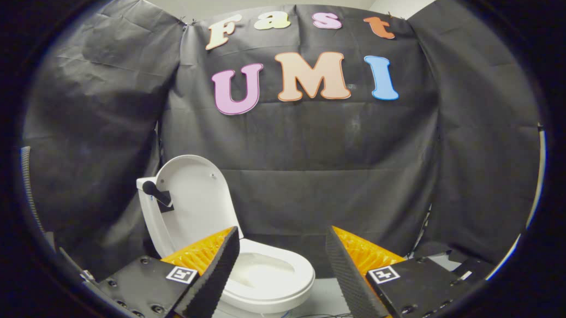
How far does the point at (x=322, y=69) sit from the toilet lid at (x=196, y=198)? 805 mm
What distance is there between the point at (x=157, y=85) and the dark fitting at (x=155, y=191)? 755 mm
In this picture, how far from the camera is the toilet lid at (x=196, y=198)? 562 mm
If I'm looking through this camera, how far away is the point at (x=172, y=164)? 470 mm
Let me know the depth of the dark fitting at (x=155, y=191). 382 mm
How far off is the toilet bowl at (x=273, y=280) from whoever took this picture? 425 mm
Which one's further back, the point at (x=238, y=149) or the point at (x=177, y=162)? the point at (x=238, y=149)
